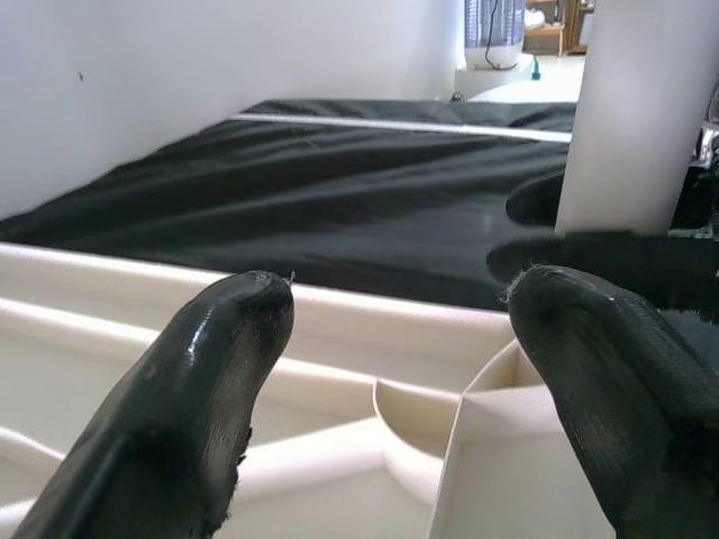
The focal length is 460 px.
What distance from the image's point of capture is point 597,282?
0.262 ft

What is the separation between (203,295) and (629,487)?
7.1 centimetres

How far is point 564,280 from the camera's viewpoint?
0.276ft

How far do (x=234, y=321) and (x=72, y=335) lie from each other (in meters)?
0.244

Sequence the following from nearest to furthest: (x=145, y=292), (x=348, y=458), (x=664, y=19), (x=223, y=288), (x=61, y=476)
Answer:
(x=61, y=476) → (x=223, y=288) → (x=664, y=19) → (x=348, y=458) → (x=145, y=292)

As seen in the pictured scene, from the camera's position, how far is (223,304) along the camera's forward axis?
0.241 ft

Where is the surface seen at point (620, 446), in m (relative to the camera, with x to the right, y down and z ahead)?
(0.037, 0.026, 0.065)

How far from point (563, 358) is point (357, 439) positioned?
117 millimetres

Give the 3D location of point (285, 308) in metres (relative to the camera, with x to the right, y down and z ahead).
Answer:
(-0.015, 0.008, 0.089)

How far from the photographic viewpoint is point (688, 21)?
0.398ft

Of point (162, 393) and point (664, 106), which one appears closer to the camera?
point (162, 393)

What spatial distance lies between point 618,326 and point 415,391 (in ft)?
0.407

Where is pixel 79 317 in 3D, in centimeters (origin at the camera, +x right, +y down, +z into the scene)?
(-16.9, 3.0, 26.9)

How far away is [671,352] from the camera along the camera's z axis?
6.1 centimetres

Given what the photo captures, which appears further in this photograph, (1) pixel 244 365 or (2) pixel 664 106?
(2) pixel 664 106

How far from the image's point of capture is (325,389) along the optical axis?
200mm

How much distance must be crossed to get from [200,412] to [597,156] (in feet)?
0.472

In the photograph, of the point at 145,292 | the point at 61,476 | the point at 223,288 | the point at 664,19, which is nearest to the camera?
the point at 61,476

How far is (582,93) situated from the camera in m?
0.147

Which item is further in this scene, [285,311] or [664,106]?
[664,106]

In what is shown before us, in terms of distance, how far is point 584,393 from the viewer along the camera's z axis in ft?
0.240

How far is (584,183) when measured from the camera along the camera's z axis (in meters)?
0.157
